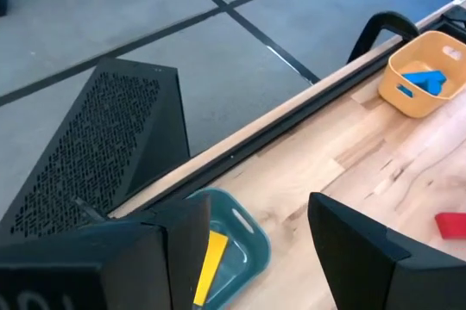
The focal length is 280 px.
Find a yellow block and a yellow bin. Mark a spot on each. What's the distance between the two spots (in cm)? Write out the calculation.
Yellow block: at (217, 239), depth ≈ 30.9 cm
Yellow bin: at (434, 52), depth ≈ 48.3 cm
Difference in the image plane ≈ 46.0 cm
Depth difference = 48.3 − 30.9 = 17.4 cm
Straight-line distance = √(difference in the image plane² + depth difference²) = √(46.0² + 17.4²) = 49.2 cm
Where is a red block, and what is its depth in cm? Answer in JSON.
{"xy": [461, 225], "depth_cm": 34.5}
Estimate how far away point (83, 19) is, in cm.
182.1
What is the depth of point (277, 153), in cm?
39.7
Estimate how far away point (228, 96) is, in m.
1.53
